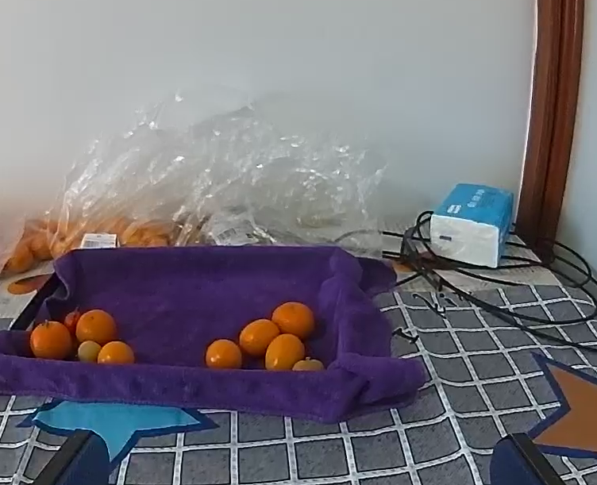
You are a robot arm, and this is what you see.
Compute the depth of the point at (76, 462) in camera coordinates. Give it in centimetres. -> 8.5
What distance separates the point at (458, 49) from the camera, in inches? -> 25.2
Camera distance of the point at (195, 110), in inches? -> 25.3
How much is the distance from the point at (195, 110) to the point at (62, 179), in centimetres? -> 22.6
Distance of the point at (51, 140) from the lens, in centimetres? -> 63.9
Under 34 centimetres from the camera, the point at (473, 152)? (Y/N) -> N
